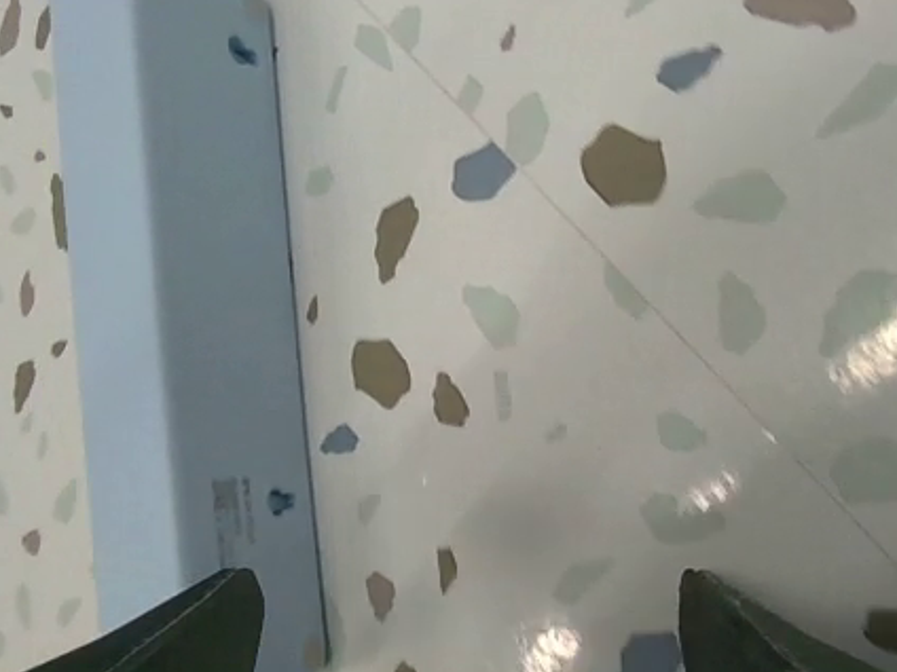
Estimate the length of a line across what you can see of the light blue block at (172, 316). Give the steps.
Real size ~ 4.8 cm
Opposite edges: (78, 325), (295, 306)
Apparent size = sqrt((295 - 78)**2 + (325 - 306)**2) = 218 px
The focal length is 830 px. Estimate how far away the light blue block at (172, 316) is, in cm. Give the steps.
Distance from the camera = focal length * real size / apparent size = 830 * 4.8 / 218 = 18.3 cm
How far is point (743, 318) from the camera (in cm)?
14.6
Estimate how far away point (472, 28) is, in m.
0.17
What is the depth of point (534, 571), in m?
0.17
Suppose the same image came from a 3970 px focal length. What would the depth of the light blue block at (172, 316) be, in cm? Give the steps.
Distance from the camera = focal length * real size / apparent size = 3970 * 4.8 / 218 = 87.4 cm
